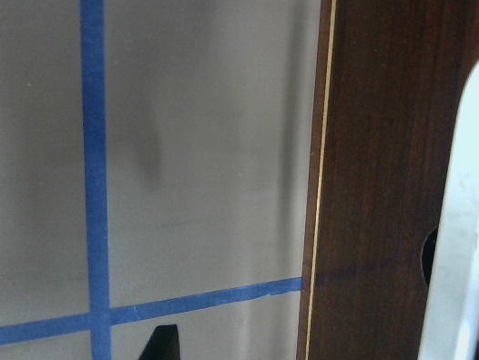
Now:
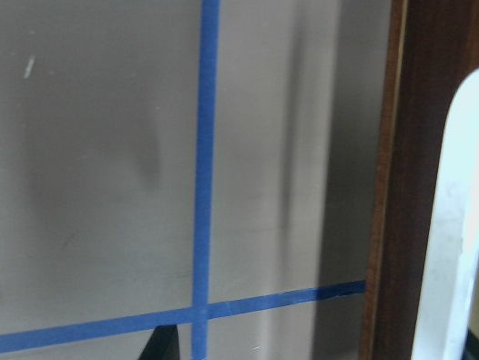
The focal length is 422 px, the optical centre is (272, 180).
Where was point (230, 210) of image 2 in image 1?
[132, 203]
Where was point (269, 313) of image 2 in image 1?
[185, 316]
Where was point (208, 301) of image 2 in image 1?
[110, 305]
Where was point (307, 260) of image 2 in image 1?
[230, 257]
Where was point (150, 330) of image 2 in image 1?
[39, 339]
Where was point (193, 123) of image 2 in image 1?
[77, 102]
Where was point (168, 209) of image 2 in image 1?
[52, 202]
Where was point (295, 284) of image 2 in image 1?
[217, 284]
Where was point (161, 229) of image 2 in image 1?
[44, 225]
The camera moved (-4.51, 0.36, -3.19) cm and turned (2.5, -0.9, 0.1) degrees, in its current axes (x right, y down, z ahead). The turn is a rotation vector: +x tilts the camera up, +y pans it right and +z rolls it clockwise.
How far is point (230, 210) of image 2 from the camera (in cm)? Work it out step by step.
Match in image 1: (132, 203)
Lens distortion: small
Without the rotation = (132, 203) rotated by (-2.5, 0.9, -0.1) degrees = (139, 222)
Parallax in x = 139 - 230 = -91 px
Pixels from centre = 139 - 272 = -133 px
Depth = (focal length * move right - pixels from centre * move ahead) / parallax = (422 * (-4.51) - (-133) * (-3.19)) / (-91) = (-1903.22 - 424.27) / (-91) = -2327.49 / (-91) = 25.6 cm
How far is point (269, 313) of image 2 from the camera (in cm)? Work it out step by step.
Match in image 1: (185, 316)
Lens distortion: small
Without the rotation = (185, 316) rotated by (-2.5, 0.9, -0.1) degrees = (191, 336)
Parallax in x = 191 - 269 = -78 px
Pixels from centre = 191 - 272 = -81 px
Depth = (focal length * move right - pixels from centre * move ahead) / parallax = (422 * (-4.51) - (-81) * (-3.19)) / (-78) = (-1903.22 - 258.39) / (-78) = -2161.61 / (-78) = 27.7 cm
